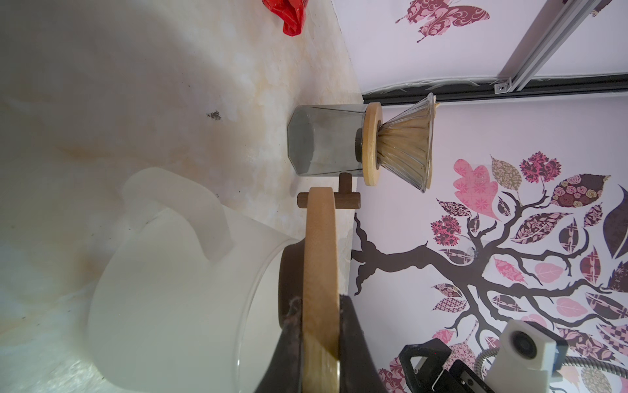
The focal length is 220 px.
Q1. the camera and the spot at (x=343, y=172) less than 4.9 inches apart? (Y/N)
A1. N.

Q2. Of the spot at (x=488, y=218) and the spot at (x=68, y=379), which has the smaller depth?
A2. Checking the spot at (x=488, y=218) against the spot at (x=68, y=379), the one with less depth is the spot at (x=68, y=379).

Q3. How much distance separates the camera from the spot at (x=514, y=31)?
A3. The camera sees the spot at (x=514, y=31) at a depth of 19.2 inches.

